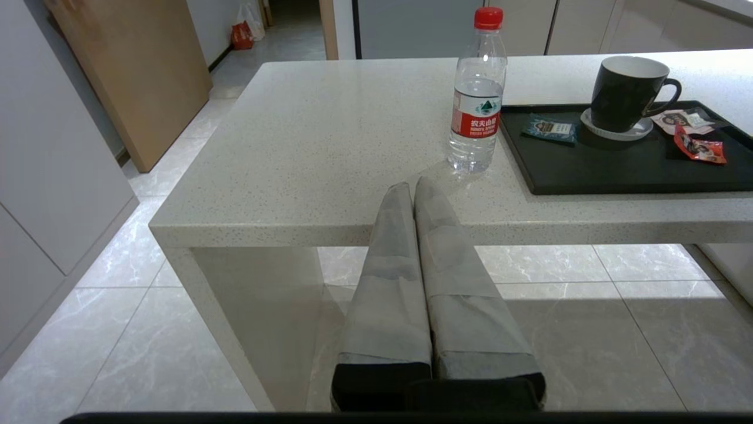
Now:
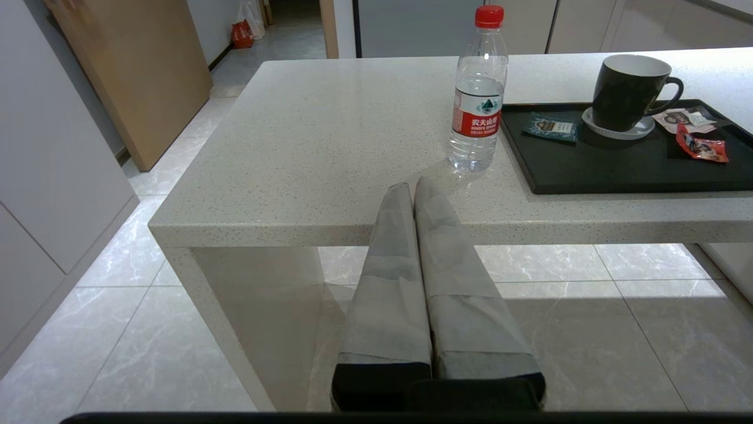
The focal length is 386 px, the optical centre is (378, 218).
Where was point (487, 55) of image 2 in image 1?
[486, 57]
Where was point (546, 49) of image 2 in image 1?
[545, 50]
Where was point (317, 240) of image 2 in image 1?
[317, 240]
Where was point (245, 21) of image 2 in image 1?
[244, 22]
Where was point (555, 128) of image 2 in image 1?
[554, 129]
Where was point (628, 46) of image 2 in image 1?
[627, 47]
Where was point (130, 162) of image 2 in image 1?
[129, 163]
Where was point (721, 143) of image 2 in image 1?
[719, 145]
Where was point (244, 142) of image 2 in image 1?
[244, 143]
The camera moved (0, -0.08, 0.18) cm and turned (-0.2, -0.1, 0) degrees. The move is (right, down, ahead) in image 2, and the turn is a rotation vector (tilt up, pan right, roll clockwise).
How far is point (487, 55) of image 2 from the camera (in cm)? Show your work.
Match in image 1: (486, 57)
Lens distortion: small
Without the rotation = (486, 57) rotated by (0.2, 0.1, 0) degrees = (487, 55)
Disparity in x = 487 − 487 = 0 px, too small to triangulate
Depth by eye ≈ 45.2 cm
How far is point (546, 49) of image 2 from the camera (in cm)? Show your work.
Match in image 1: (545, 50)
Lens distortion: small
Without the rotation = (545, 50) rotated by (0.2, 0.1, 0) degrees = (546, 48)
Disparity in y = 48 − 49 = -1 px, too small to triangulate
Depth by eye ≈ 207.3 cm
